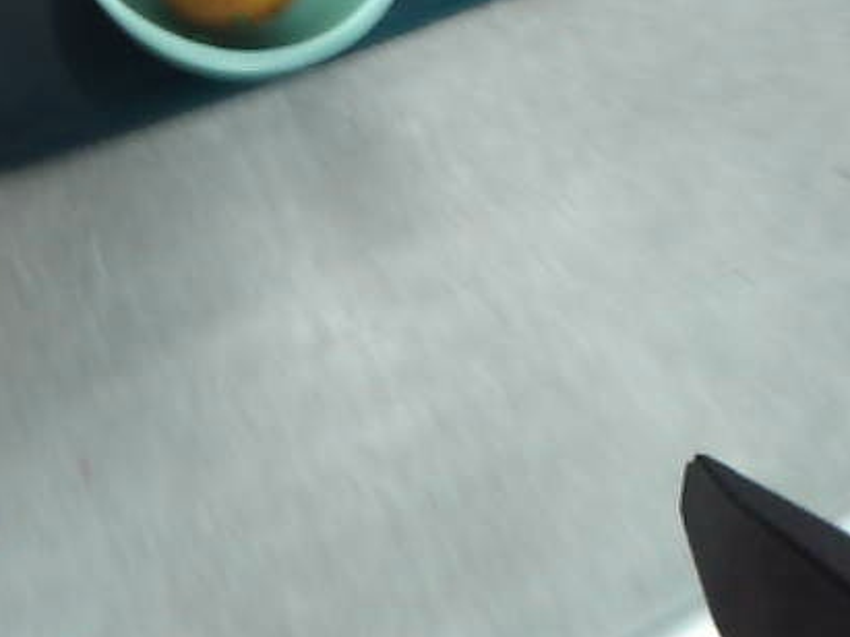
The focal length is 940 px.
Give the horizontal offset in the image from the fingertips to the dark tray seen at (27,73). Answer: 0.113 m to the left
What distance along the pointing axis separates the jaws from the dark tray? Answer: 0.236 m
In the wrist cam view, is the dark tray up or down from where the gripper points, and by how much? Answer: 0.016 m up
